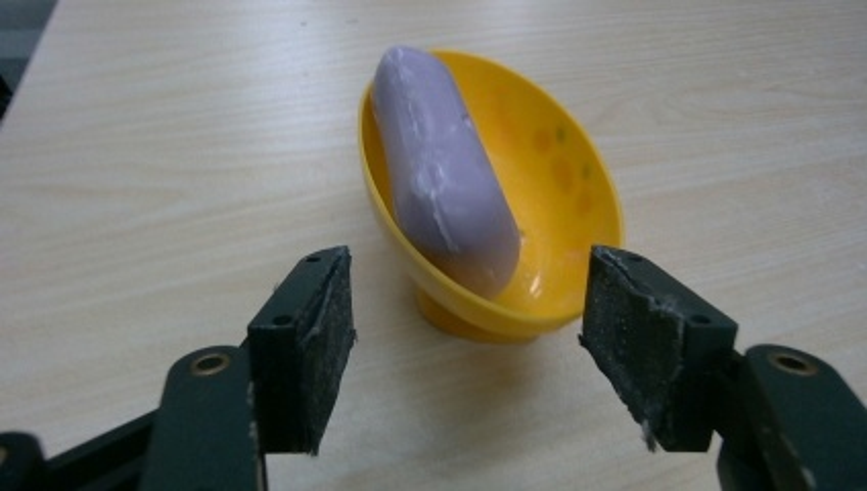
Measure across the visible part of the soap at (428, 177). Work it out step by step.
Real size ≈ 2.9 cm
Endpoints: (391, 193), (485, 153)
Size in pixels = √((485 - 391)² + (193 - 153)²) = 102 px
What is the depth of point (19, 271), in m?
0.165
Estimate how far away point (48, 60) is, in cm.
25.4
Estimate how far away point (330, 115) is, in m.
0.242
